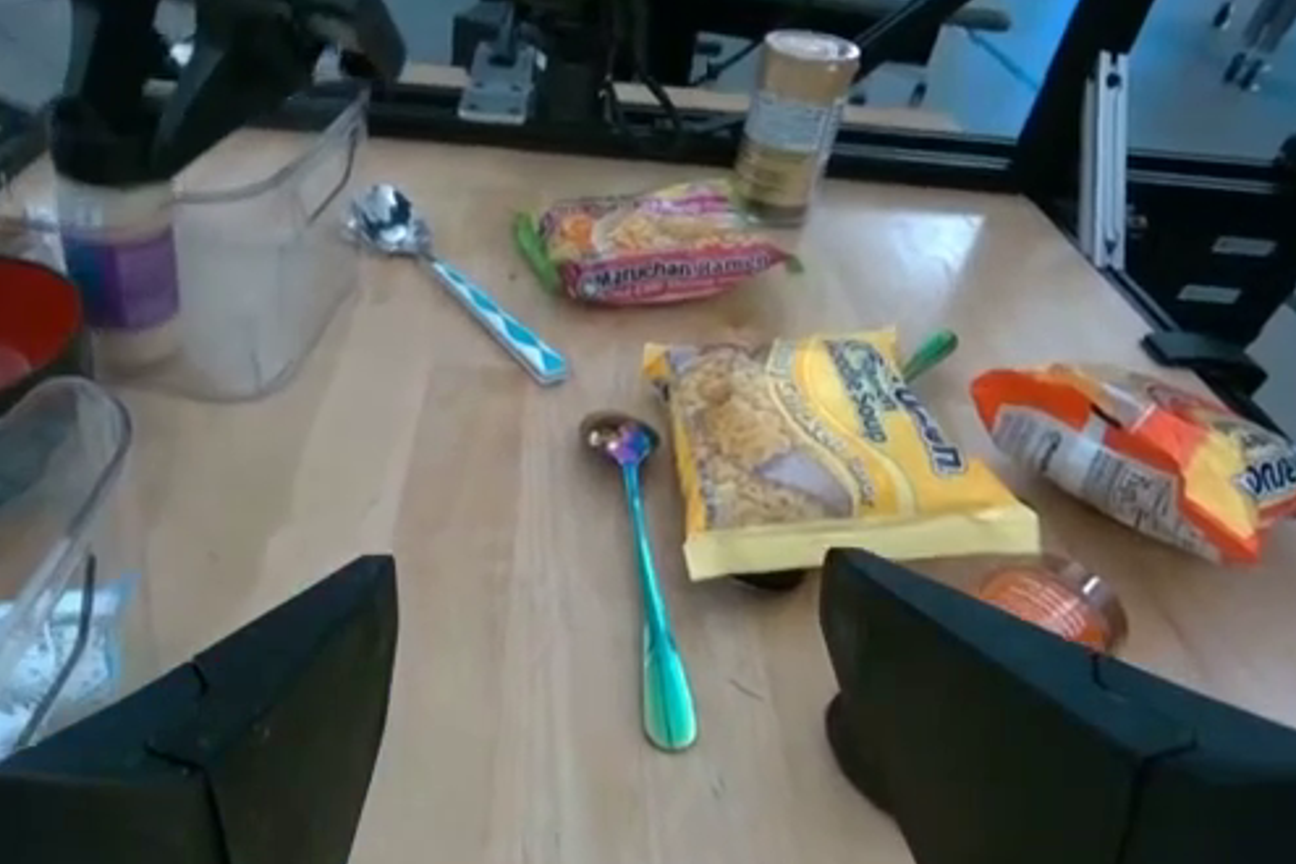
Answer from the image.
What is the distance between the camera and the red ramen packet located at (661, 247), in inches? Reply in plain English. Seen from the camera, the red ramen packet located at (661, 247) lies at a depth of 17.9 inches.
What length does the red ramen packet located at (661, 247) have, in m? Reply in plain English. The longest measurement of the red ramen packet located at (661, 247) is around 0.125 meters.
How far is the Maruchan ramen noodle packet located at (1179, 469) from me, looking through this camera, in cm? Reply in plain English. The Maruchan ramen noodle packet located at (1179, 469) has a depth from the camera of 30.4 centimeters.
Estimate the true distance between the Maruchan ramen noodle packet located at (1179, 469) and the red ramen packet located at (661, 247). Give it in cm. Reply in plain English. The vector from the Maruchan ramen noodle packet located at (1179, 469) to the red ramen packet located at (661, 247) has a length of 25.0 centimeters.
